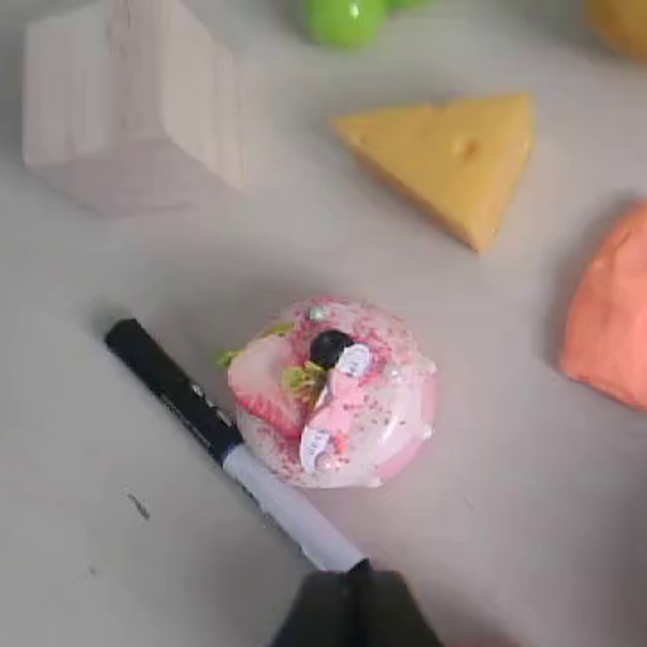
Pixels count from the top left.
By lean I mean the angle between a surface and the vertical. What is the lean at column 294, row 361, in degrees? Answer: 62°
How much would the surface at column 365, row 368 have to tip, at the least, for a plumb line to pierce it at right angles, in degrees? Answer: 36°
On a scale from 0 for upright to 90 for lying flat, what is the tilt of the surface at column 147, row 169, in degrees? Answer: 0°
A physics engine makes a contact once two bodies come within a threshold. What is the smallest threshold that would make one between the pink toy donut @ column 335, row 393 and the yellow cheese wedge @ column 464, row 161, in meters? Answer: 0.035 meters
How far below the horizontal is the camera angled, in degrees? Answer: 64°
